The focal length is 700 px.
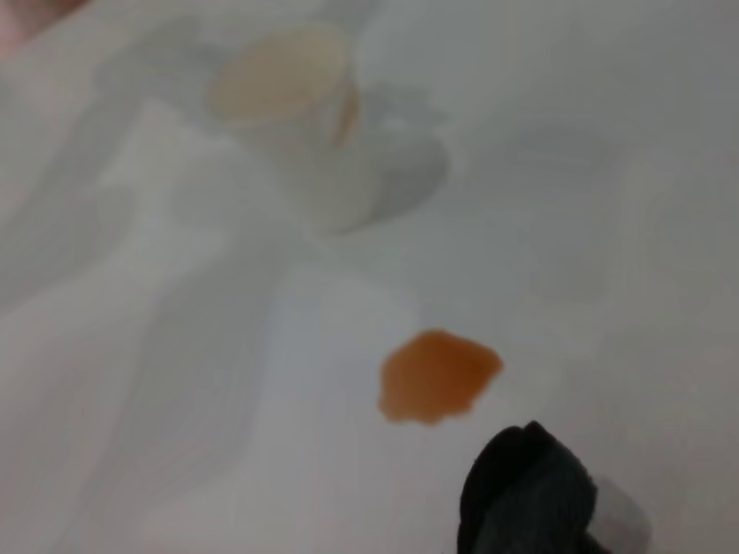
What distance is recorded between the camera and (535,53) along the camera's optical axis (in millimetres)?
386

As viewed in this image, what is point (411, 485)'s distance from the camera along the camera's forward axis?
25.9 cm

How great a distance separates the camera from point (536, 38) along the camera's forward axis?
0.394 metres

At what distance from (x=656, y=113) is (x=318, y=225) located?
170mm

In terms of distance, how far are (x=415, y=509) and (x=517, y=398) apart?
5.6 cm

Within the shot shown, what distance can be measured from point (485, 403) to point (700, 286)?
9.3 centimetres

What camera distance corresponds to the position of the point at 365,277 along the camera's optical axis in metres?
0.330

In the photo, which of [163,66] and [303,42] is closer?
[303,42]

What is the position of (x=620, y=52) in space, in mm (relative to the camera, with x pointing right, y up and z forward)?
(125, 116, 362)

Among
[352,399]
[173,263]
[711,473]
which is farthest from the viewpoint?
[173,263]

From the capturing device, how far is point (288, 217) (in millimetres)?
376

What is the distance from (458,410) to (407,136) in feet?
0.561

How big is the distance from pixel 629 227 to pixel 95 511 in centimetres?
25.6

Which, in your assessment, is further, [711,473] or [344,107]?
[344,107]

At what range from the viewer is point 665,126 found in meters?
0.322

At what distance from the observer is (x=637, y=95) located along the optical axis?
34.0cm

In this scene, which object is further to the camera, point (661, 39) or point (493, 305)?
point (661, 39)

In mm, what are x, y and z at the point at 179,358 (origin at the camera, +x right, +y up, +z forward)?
(-95, -38, 339)

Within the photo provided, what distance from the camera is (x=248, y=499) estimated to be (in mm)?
279

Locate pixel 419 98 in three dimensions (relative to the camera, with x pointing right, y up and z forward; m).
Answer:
(0.024, 0.103, 0.399)

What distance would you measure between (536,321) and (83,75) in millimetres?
453

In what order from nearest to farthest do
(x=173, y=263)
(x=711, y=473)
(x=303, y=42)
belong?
(x=711, y=473)
(x=303, y=42)
(x=173, y=263)

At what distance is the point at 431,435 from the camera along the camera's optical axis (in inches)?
10.57
